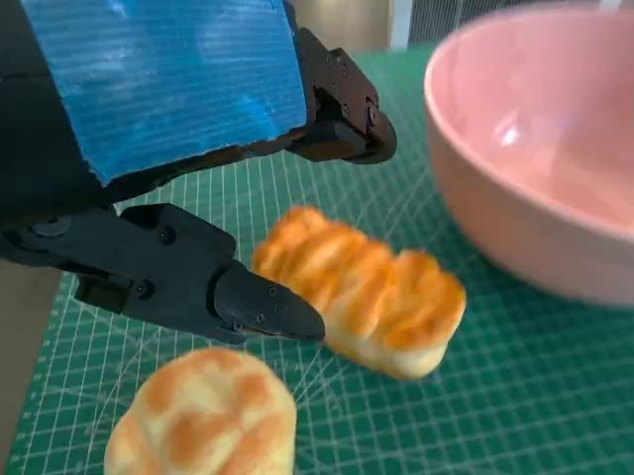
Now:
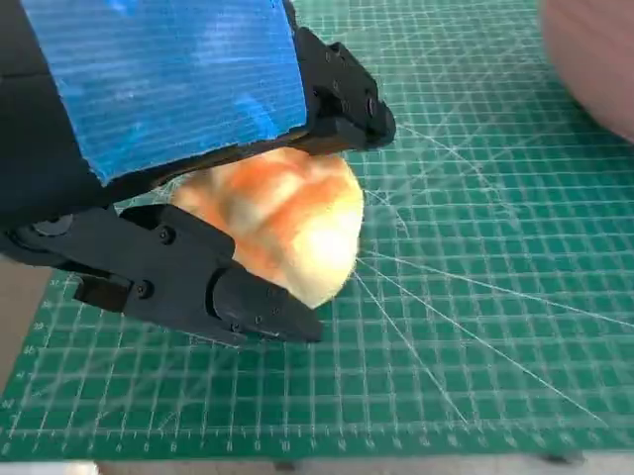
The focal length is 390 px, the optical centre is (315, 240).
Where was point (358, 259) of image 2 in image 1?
[296, 449]
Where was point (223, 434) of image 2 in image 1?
out of view
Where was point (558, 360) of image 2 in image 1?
out of view
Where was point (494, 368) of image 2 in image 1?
out of view
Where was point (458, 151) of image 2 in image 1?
hidden
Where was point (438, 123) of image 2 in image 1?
hidden
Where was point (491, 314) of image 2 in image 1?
out of view
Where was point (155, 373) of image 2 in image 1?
out of view
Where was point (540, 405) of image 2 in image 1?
out of view
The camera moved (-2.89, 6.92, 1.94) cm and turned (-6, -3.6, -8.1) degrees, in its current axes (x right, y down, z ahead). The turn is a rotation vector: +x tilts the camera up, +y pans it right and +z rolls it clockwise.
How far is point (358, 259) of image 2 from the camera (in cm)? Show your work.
Same point in image 1: (296, 449)
Lens distortion: small
Corrected for the turn = (296, 449) rotated by (6, 3.6, 8.1) degrees = (296, 396)
Shift in y = 396 − 259 = 137 px
Pixels from centre = 396 − 240 = 156 px
Depth = (focal length × move down − pixels from centre × move ahead) / shift = (390 × 6.92 − 156 × 1.94) / 137 = (2698.8 − 302.64) / 137 = 2396.16 / 137 = 17.5 cm
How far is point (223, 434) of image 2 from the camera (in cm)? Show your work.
Same point in image 1: out of view, so can't triangulate
Estimated depth ≈ 13.5 cm
